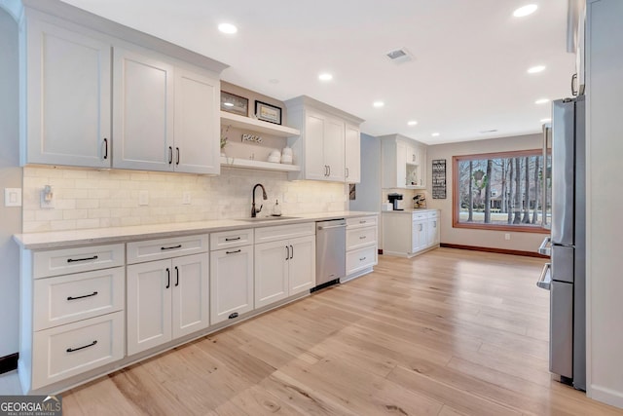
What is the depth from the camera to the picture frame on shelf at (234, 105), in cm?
325.2
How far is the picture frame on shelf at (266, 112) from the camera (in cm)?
360.9
